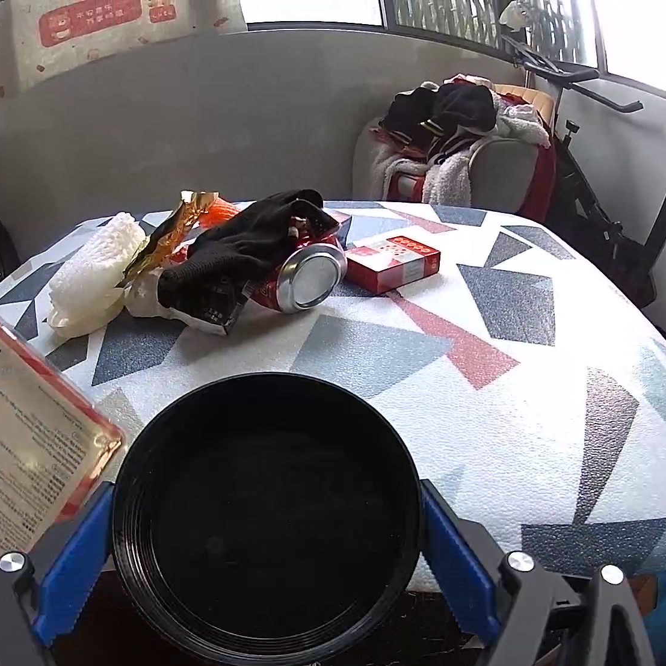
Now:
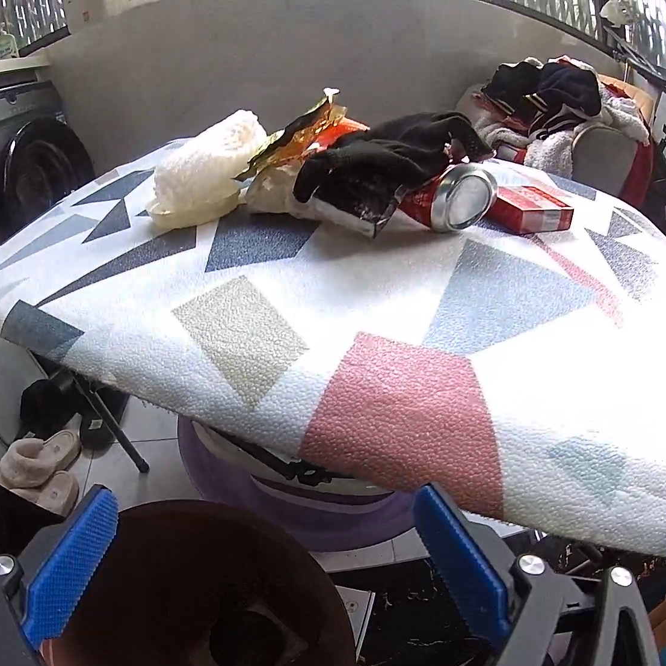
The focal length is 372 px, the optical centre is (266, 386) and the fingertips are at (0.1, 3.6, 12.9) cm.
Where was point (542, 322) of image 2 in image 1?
[384, 389]
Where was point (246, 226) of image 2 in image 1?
[128, 332]
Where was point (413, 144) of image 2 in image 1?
[259, 235]
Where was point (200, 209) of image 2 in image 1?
[89, 318]
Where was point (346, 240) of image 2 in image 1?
[207, 338]
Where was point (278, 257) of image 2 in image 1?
[148, 365]
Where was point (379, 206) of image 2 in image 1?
[228, 306]
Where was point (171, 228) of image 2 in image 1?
[68, 338]
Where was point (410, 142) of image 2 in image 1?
[257, 234]
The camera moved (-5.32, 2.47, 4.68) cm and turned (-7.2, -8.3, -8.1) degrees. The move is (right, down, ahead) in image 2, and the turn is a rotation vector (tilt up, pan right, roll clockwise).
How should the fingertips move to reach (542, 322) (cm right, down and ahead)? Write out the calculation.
Match in image 1: (384, 389)
Lens distortion: too large to triangulate
Depth by eye ≈ 16.5 cm
Right of the camera ≈ 15.5 cm
Down from the camera ≈ -3.6 cm
Offset = (right, down, depth) - fingertips = (15.5, -3.6, 16.5) - (0.1, 3.6, 12.9) = (15.4, -7.2, 3.6) cm
Between the fingers? no
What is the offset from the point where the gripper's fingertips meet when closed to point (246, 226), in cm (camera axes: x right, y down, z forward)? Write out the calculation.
Match in image 1: (128, 332)
Lens distortion: too large to triangulate
Depth by eye ≈ 28.2 cm
Right of the camera ≈ -1.6 cm
Down from the camera ≈ -13.0 cm
Offset = (right, down, depth) - fingertips = (-1.6, -13.0, 28.2) - (0.1, 3.6, 12.9) = (-1.7, -16.6, 15.3) cm
Between the fingers? no
